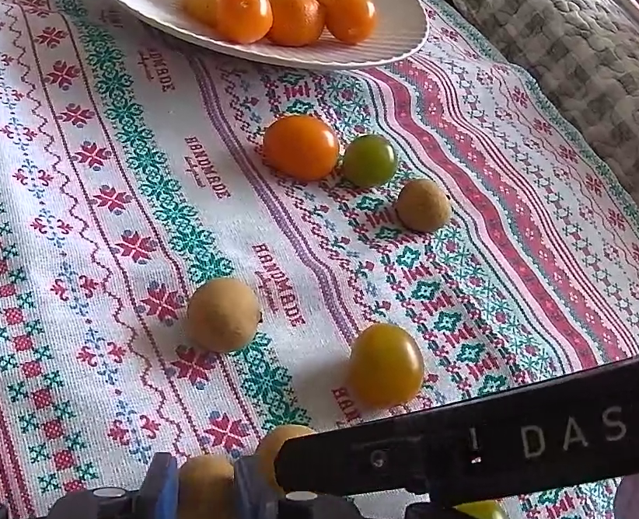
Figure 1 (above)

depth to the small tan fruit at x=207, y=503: 14 cm
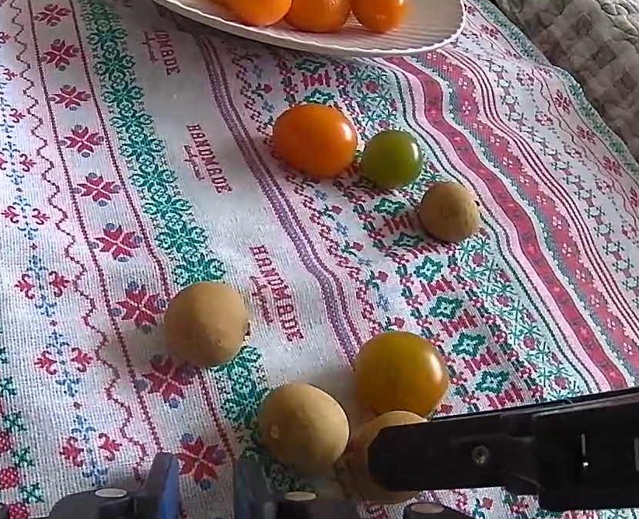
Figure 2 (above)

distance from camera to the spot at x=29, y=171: 20 cm
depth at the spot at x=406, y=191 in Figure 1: 27 cm
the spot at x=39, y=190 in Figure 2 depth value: 20 cm
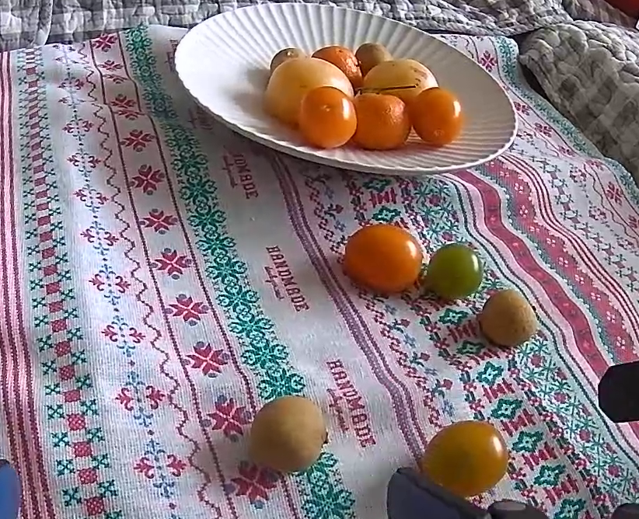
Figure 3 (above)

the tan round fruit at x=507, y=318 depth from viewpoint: 25 cm
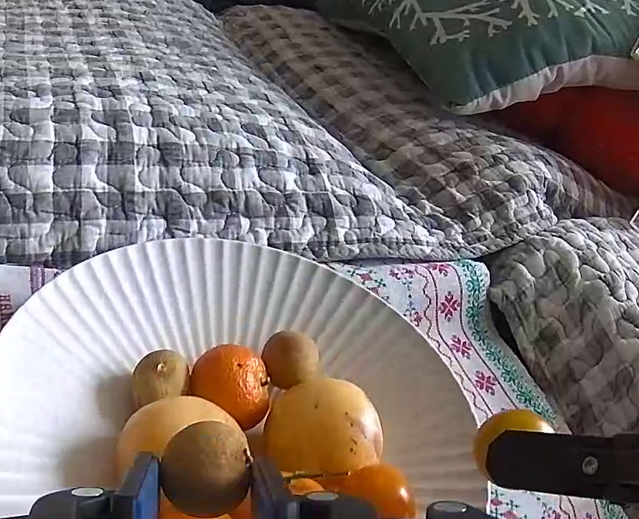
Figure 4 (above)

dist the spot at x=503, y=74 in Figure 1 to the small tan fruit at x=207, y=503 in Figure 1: 37 cm
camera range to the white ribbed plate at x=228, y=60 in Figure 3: 36 cm
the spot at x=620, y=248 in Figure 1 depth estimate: 35 cm
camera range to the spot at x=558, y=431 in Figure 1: 9 cm
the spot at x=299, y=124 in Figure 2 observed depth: 24 cm
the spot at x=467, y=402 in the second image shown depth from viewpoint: 21 cm
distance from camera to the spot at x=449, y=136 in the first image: 34 cm
